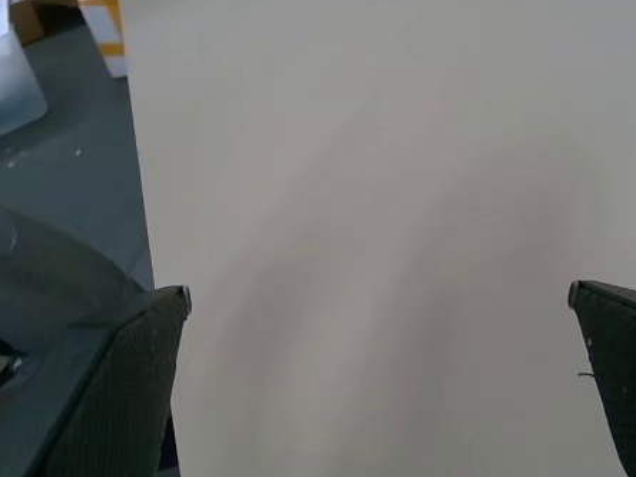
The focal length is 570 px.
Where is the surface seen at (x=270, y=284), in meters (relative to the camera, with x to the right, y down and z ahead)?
(-0.014, 0.013, 0.165)

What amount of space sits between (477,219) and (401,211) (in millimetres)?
24

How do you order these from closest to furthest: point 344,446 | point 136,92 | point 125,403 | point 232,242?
point 125,403
point 344,446
point 232,242
point 136,92

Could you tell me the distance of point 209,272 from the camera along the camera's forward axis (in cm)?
17.0

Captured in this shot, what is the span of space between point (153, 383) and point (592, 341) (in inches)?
2.81

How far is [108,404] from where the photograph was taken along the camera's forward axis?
0.225 feet

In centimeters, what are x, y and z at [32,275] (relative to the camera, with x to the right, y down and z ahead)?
(-18.8, 2.5, 38.4)

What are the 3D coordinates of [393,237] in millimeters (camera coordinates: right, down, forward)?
(23, 0, 171)

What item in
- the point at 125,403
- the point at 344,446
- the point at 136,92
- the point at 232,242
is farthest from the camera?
the point at 136,92

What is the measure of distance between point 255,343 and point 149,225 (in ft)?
0.197

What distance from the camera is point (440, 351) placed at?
0.143 m

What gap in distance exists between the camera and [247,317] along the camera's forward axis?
0.517 ft

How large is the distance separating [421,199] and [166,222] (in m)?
0.082

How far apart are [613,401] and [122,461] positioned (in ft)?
0.236

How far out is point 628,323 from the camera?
0.265 feet

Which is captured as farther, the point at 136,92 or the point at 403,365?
the point at 136,92

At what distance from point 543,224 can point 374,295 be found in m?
0.057

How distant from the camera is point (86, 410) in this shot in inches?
2.51

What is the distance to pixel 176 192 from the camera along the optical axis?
196mm

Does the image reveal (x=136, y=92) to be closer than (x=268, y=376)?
No

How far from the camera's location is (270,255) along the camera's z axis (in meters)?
0.172

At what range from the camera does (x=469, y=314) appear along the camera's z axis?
149 millimetres

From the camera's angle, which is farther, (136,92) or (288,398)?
(136,92)
